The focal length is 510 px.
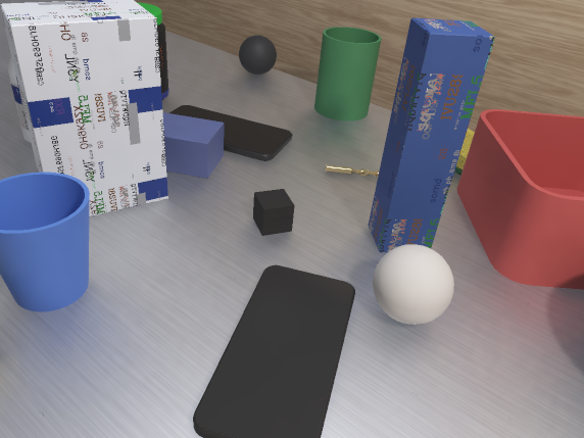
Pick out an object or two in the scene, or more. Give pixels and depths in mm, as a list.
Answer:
- cube [273,211]: 432 mm
- ball [412,284]: 337 mm
- box [427,129]: 372 mm

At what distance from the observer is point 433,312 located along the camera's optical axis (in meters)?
0.344

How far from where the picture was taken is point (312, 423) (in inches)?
11.44

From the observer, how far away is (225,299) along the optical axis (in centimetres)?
37.6

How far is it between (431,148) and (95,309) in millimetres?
271

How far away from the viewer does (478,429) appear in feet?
1.003

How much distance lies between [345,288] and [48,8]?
0.305 m

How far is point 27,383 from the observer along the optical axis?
0.306 meters

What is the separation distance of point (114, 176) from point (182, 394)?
21.0 cm

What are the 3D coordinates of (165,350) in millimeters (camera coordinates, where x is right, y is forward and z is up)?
(-83, 334, -86)

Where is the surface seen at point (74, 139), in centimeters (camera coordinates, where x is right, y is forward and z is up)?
(-17.2, 40.0, 6.3)

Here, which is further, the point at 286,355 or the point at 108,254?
the point at 108,254

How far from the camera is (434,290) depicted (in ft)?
1.107

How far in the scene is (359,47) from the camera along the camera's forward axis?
0.603 meters

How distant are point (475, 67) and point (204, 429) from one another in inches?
11.38

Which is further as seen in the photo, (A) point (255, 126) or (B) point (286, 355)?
(A) point (255, 126)

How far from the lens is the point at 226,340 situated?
0.345 m

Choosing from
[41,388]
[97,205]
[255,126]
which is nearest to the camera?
[41,388]
